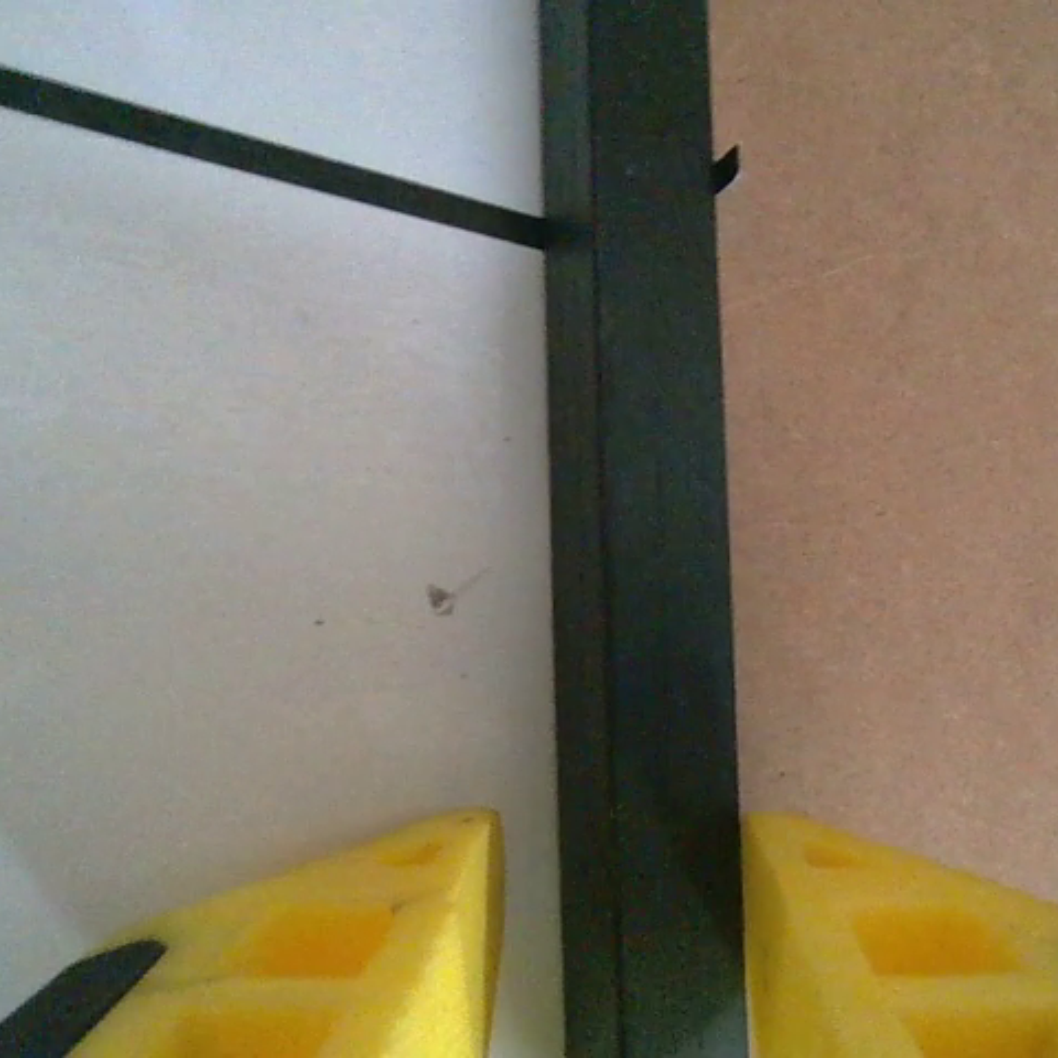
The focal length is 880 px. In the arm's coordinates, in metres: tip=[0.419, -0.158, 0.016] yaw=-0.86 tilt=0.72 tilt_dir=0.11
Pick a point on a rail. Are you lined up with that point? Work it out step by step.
Rail: pixel (644, 441)
Going straight down, the gripper lands at: (619, 851)
Gap right in the image ≈ -0.001 m
Gap up in the image ≈ 0.043 m
Image right, in the arm's axes = (cos(yaw), sin(yaw)) = (cos(-0.86), sin(-0.86)) = (0.652, -0.758)
Image up, in the arm's axes = (-sin(yaw), cos(yaw)) = (0.758, 0.652)
Move = gap right * image right + gap up * image up = -0.001 * (0.652, -0.758) + 0.043 * (0.758, 0.652) = (0.032, 0.029) m
Goal = tip + move = (0.419, -0.158) + (0.032, 0.029) = (0.451, -0.129) m
Distance to move = sqrt(0.032^2 + 0.029^2) = 0.043 m
Lined up (within 0.02 m)? 0.043 >= 0.02, so no
